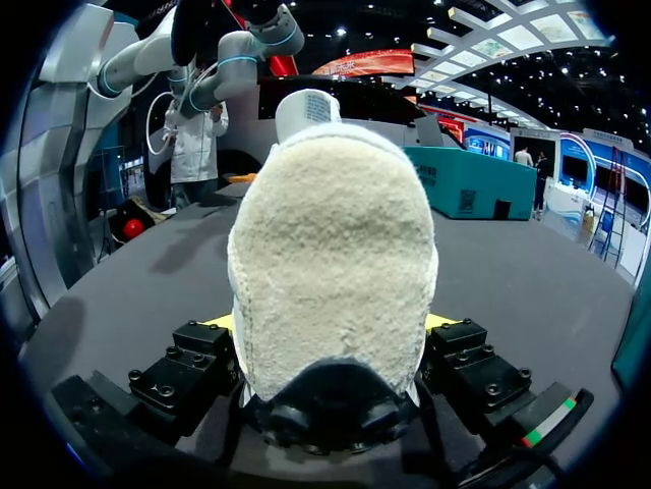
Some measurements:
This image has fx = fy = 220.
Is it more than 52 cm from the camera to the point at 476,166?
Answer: no
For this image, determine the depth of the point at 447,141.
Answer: 236 cm
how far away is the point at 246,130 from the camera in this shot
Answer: 230 cm
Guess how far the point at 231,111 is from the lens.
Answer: 220 cm
